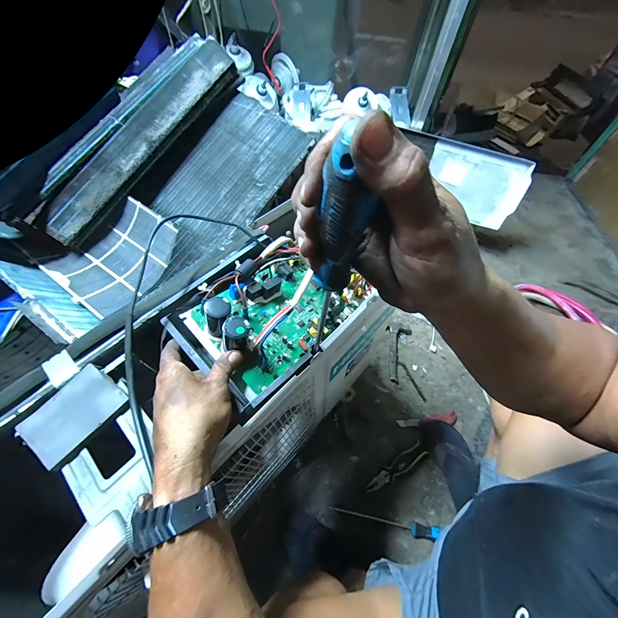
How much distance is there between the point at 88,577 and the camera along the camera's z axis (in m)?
0.223

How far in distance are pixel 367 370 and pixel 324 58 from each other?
1.609 meters

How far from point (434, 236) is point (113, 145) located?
711 mm

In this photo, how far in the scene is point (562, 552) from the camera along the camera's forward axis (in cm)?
21.3

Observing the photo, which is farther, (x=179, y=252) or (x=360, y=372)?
(x=360, y=372)

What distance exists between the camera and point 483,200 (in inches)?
43.35

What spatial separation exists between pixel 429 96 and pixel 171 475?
1245 mm

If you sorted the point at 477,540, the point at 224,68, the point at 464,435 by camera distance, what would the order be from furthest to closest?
the point at 464,435, the point at 224,68, the point at 477,540

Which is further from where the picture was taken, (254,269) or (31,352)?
(31,352)

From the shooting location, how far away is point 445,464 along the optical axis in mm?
703

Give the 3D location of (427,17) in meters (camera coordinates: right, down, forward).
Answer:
(0.456, -1.121, 1.044)

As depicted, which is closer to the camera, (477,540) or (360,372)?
(477,540)

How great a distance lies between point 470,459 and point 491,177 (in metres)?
1.011

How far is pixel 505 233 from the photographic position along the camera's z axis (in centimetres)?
135.5

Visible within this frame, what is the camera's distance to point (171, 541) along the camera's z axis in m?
0.198

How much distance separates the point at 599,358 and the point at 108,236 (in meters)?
0.823

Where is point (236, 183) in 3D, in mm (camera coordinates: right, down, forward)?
(-171, -297, 643)

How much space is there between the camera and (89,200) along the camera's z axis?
0.560 m

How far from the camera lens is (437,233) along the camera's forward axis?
0.129 m

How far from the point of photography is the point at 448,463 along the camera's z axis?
0.698 metres

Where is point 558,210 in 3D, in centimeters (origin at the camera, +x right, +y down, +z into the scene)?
(141.4, -56.0, 154.0)

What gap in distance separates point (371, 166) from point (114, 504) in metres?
0.351

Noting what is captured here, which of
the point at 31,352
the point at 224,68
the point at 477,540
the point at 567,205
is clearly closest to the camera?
the point at 477,540
